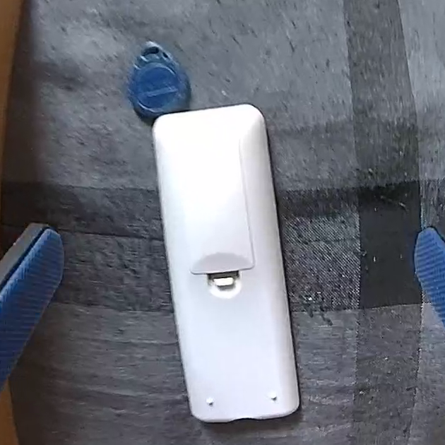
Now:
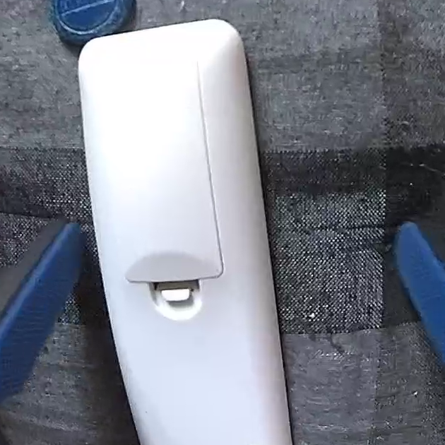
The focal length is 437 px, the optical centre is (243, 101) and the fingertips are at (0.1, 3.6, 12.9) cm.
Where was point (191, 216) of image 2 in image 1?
[233, 231]
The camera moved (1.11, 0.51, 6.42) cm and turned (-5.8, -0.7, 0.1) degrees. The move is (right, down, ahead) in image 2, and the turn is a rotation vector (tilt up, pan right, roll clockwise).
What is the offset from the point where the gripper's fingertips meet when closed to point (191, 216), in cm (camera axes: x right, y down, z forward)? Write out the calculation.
In image 1: (233, 231)
Lens distortion: small
With the camera's turn undone = (233, 231) rotated by (5.8, 0.7, -0.1) degrees = (239, 184)
Disparity in x = 239 − 191 = 48 px
Pixels from centre = 239 − 243 = -4 px
Depth = (focal length × move right − pixels from centre × move ahead) ÷ disparity = (437 × 1.11 − (-4) × 6.42) ÷ 48 = (485.07 − (-25.68)) ÷ 48 = 510.75 ÷ 48 = 10.6 cm
Right of the camera = (x − centre x) × depth ÷ focal length = (191 − 243) × 10.6 ÷ 437 = -1.3 cm
Down from the camera = (y − centre y) × depth ÷ focal length = (216 − 101) × 10.6 ÷ 437 = 2.8 cm
From the fingertips = (right, down, depth) − fingertips = (-1.3, 2.8, 10.6) − (0.1, 3.6, 12.9) = (-1.4, -0.8, -2.3) cm
If I closed now, would that point be between the fingertips? maybe
